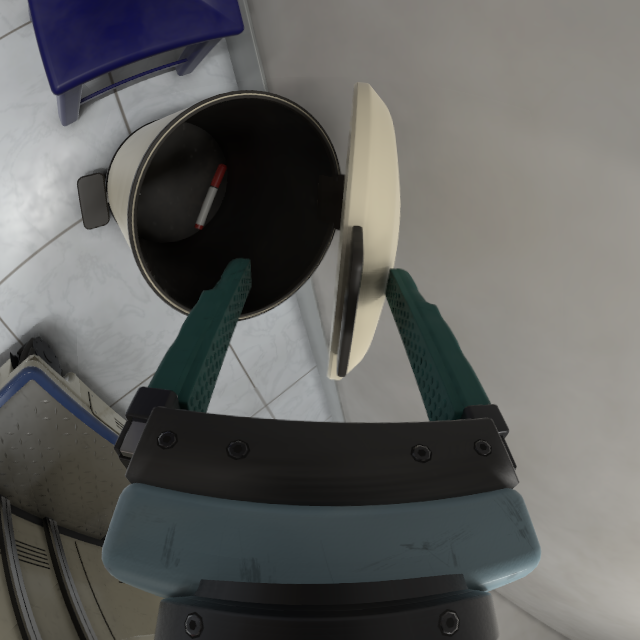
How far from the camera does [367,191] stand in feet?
0.441

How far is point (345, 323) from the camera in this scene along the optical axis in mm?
137

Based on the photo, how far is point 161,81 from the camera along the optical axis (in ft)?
1.275

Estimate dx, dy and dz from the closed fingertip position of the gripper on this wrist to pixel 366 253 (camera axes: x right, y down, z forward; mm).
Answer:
(22, -8, -23)

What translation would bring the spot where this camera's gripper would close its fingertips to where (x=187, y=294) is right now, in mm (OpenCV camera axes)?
(-157, -7, 179)

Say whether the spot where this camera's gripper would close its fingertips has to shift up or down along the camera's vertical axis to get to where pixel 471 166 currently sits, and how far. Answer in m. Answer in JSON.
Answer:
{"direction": "up", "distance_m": 0.146}

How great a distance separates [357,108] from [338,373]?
141 millimetres

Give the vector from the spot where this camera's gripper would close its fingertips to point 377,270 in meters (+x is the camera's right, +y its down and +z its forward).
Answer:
(0.030, -0.002, -0.012)

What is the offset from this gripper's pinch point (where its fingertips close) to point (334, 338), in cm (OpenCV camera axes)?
(0.8, 3.4, 0.3)

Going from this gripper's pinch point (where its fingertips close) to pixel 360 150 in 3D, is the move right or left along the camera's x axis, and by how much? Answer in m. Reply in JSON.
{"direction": "right", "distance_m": 0.020}

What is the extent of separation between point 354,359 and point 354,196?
0.338 ft

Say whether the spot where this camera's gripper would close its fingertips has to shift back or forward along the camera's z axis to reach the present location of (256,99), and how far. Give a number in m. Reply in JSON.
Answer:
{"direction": "forward", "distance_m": 0.076}

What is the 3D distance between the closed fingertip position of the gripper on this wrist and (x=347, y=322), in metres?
0.041

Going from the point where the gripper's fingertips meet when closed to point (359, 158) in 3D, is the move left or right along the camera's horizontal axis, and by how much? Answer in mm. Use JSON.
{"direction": "right", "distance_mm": 19}

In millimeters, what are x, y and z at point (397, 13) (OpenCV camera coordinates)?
(84, -332, 211)

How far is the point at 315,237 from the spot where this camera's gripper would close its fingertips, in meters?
0.244

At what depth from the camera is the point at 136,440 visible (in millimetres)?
62

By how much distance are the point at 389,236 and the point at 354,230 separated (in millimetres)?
29

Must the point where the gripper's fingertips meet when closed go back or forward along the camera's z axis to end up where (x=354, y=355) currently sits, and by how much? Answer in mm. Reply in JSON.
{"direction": "forward", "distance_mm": 23}

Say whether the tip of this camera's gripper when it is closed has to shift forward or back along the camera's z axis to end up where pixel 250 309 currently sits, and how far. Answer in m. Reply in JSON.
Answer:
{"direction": "forward", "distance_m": 0.192}
